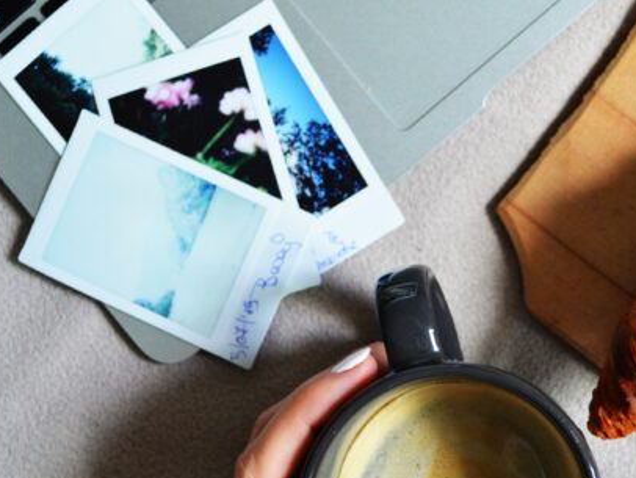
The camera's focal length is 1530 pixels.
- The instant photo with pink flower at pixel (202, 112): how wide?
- About 4.3 cm.
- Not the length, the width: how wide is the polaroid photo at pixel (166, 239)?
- About 5.5 cm.
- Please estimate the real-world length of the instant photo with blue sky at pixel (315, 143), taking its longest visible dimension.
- About 8.8 cm.
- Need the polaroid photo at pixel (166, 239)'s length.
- About 8.7 cm.
